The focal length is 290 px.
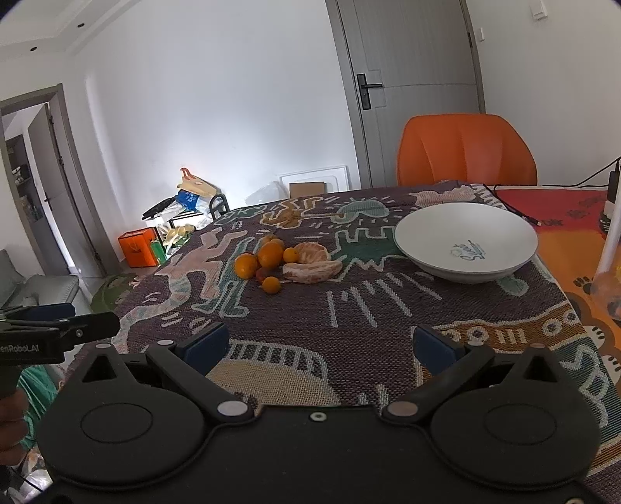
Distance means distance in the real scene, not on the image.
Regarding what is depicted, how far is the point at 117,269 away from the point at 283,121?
2.263m

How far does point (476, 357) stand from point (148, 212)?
243.2 centimetres

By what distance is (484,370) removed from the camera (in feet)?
0.232

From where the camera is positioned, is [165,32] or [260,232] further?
[165,32]

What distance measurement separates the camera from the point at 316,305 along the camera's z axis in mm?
355

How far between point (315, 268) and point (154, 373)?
325 millimetres

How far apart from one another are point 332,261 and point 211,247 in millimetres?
298

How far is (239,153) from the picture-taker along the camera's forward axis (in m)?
1.941

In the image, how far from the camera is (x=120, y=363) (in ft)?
0.214

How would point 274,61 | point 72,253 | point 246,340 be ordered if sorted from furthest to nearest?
point 72,253 → point 274,61 → point 246,340

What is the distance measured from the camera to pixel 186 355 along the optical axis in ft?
0.301

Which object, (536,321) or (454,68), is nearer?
(536,321)

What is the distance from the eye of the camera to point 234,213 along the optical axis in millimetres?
748

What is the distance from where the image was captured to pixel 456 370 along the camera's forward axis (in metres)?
0.070

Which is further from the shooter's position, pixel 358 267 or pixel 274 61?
pixel 274 61

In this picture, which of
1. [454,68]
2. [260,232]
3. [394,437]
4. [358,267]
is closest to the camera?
[394,437]

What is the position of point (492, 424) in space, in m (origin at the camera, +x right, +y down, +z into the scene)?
(0.036, 0.035, 0.044)

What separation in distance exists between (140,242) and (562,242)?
282.1 centimetres

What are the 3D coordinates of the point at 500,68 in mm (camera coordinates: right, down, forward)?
(985, -1020, 1089)

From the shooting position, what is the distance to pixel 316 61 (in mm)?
1536

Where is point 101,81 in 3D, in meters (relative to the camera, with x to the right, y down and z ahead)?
(-1.981, -1.593, 1.711)

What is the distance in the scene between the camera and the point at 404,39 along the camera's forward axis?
136.4 centimetres

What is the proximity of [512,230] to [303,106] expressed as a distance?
168.3 centimetres
